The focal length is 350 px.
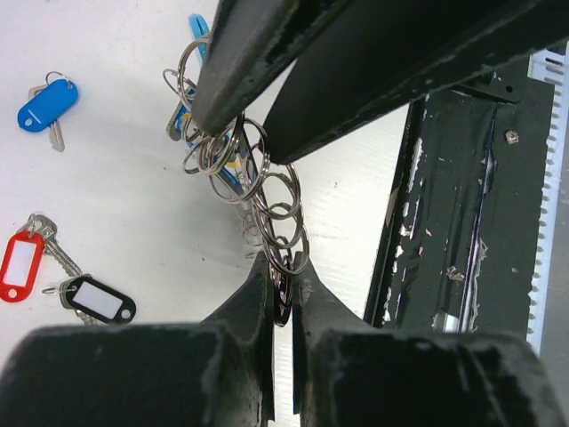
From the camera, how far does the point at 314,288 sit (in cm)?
10.0

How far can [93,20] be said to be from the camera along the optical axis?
0.27 m

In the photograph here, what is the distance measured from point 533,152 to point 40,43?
0.40m

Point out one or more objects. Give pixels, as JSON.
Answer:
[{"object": "keyring", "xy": [267, 209]}]

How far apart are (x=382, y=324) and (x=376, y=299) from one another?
1.8 cm

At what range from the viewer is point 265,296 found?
9.7cm

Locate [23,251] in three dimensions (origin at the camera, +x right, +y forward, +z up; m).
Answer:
(-0.181, 0.233, -0.026)

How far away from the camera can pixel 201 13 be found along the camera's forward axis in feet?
0.92

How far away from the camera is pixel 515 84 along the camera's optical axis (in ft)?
0.96

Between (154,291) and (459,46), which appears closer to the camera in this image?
(459,46)

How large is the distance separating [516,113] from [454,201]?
9.9 cm

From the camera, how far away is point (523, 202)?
0.28 m

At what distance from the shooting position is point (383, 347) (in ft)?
0.11

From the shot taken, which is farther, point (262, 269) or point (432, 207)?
point (432, 207)

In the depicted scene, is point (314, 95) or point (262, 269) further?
point (262, 269)

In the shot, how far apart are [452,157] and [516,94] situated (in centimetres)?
8.1

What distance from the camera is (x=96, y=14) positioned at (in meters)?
0.27

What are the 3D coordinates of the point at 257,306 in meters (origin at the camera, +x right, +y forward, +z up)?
(-0.008, 0.087, -0.024)
